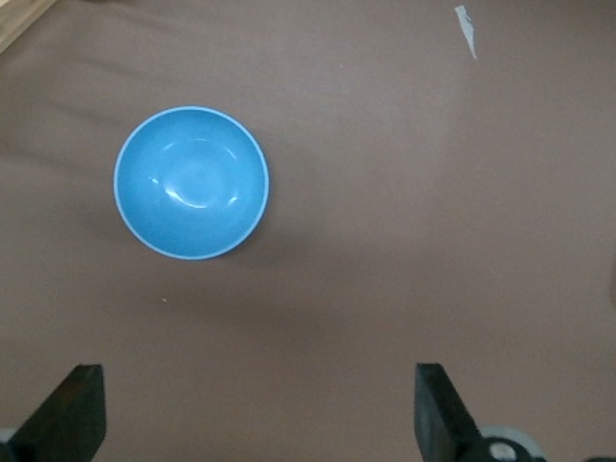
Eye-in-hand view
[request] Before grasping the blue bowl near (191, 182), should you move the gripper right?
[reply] No
